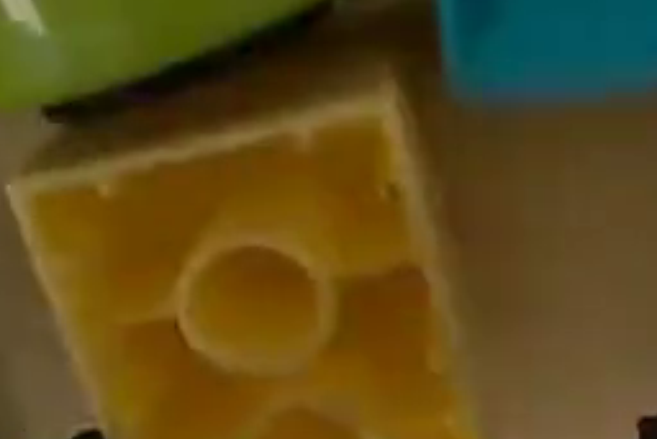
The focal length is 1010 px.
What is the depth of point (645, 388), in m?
0.112
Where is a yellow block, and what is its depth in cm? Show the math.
Position in the image: (237, 255)
Endpoints: (98, 402), (454, 313)
Span in the image = sqrt((454 - 98)^2 + (402 - 313)^2) = 367 px
Actual span: about 3.2 cm
Distance from the camera = focal length * actual span / span in the image = 1010 * 3.2 / 367 = 8.8 cm
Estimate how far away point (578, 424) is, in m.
0.114
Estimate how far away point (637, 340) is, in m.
0.111
